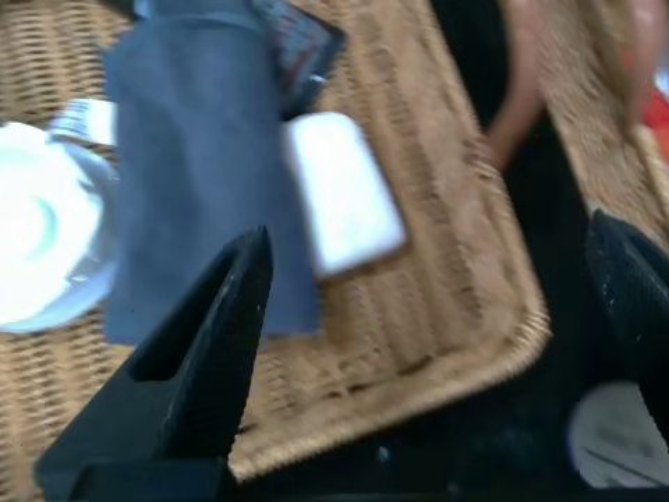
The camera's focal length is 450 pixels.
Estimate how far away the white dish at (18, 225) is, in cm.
21.9
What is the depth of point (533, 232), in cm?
28.1
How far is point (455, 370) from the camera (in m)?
0.215
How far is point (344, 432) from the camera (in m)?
0.184
